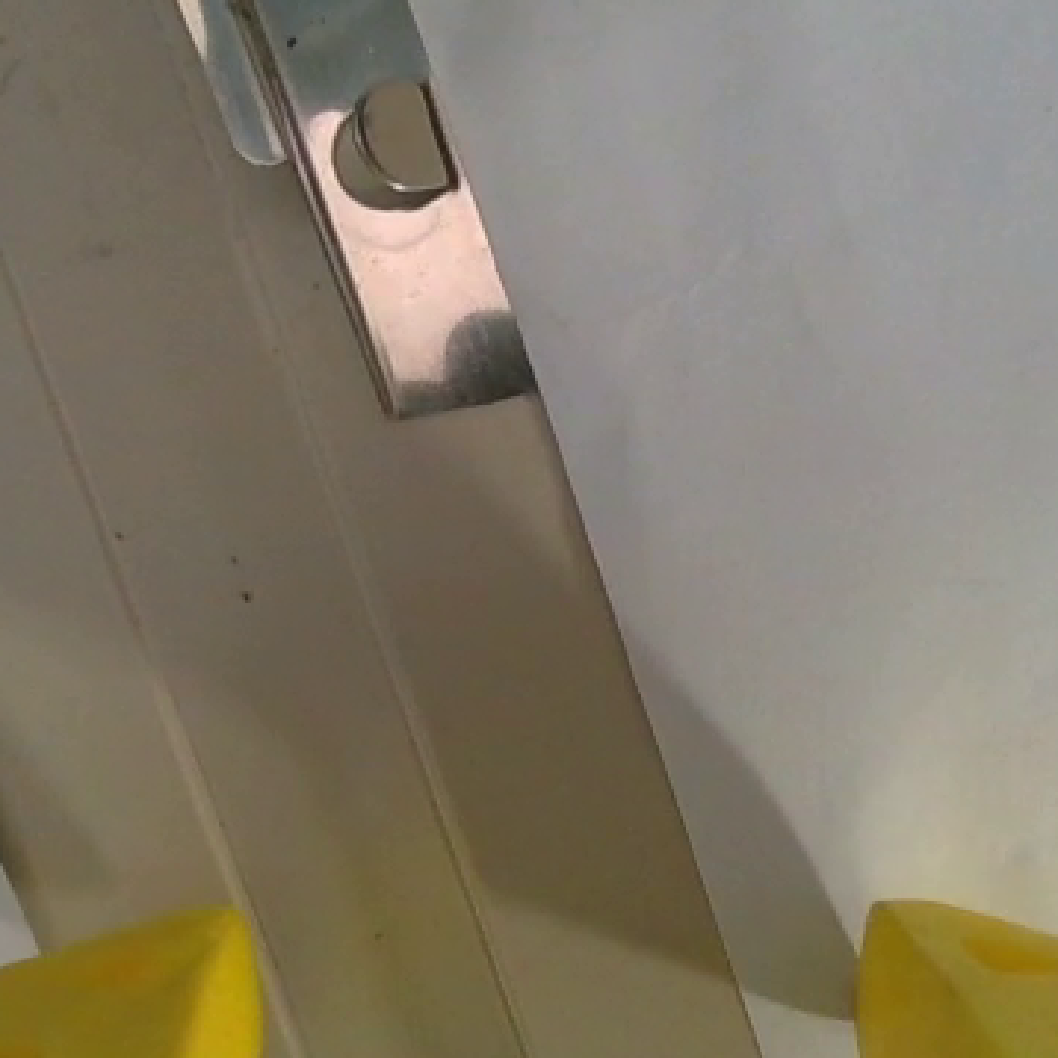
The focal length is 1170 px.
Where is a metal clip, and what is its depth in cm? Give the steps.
Position in the image: (308, 42)
Opposite edges: (236, 141), (425, 74)
Size in the image = √((425 − 236)² + (141 − 74)²) = 201 px
Physical size ≈ 1.6 cm
Distance = focal length × physical size / size in the image = 1170 × 1.6 / 201 = 9.3 cm
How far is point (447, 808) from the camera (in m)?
0.098
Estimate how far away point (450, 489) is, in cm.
9.6
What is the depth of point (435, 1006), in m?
0.099
